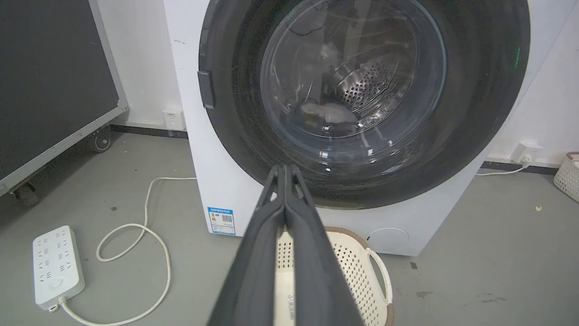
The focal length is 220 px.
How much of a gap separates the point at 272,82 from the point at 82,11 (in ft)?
2.935

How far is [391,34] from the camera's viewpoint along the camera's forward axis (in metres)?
0.346

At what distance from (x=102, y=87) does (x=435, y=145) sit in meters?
1.193

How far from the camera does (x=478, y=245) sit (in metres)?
0.691

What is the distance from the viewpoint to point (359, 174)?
0.430m

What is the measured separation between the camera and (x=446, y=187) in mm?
468

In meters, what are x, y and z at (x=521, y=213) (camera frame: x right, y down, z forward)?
(0.908, 0.216, 0.806)

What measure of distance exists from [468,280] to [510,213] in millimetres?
432

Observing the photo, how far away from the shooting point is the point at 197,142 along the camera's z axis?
1.526ft

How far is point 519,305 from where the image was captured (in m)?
0.537

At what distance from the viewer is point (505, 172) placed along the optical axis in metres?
1.012

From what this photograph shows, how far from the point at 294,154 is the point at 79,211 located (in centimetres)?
80.3

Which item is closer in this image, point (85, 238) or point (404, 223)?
point (404, 223)

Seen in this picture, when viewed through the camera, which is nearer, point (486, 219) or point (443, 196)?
point (443, 196)

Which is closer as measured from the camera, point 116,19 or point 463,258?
point 463,258

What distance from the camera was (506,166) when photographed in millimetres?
1007

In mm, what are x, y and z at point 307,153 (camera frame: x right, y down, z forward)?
(41, -9, 464)

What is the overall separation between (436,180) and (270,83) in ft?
1.159

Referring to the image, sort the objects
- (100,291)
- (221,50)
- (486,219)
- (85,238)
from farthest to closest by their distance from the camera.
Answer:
(486,219) → (85,238) → (100,291) → (221,50)

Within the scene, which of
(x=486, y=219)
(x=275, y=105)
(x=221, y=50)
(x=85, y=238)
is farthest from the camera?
(x=486, y=219)

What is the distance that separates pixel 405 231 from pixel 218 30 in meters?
0.601

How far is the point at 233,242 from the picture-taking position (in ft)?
2.159

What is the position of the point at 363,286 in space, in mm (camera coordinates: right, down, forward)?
(171, 290, 491)
